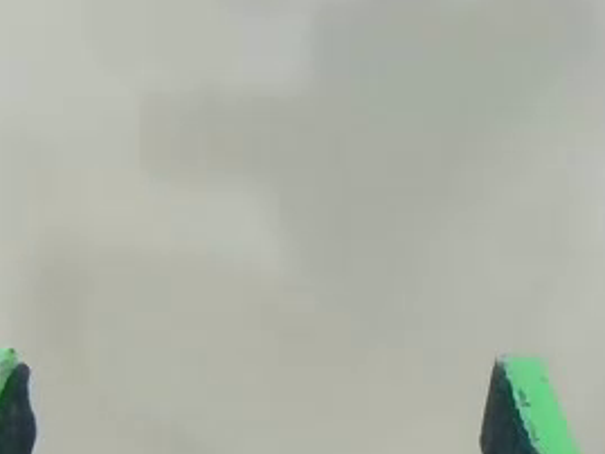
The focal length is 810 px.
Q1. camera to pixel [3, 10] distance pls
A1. Approx. 0.311 m

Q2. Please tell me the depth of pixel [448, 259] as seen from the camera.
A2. Approx. 0.324 m

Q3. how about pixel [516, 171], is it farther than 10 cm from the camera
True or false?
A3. True

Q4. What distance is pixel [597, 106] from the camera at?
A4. Approx. 0.302 m

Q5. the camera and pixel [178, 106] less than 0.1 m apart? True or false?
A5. False

